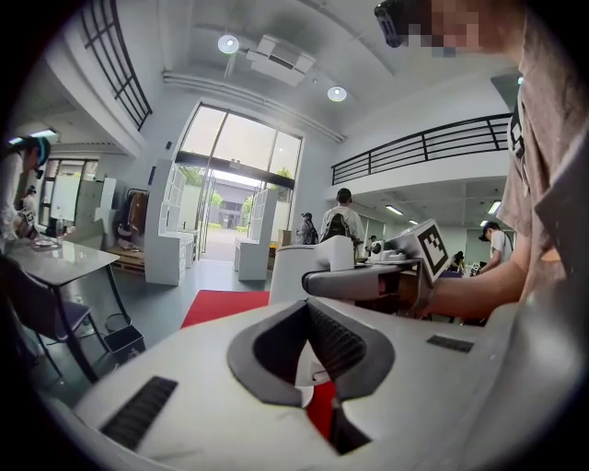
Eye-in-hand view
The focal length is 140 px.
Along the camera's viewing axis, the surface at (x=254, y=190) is 341.7 centimeters out.
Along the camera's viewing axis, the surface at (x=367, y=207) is 480.5 centimeters out.
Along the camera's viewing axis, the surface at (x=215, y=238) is 305.5 centimeters out.
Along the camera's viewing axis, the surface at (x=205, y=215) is 289.4 centimeters out.
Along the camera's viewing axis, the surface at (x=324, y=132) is 365.9 centimeters out.
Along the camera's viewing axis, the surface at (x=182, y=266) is 164.5 centimeters out.
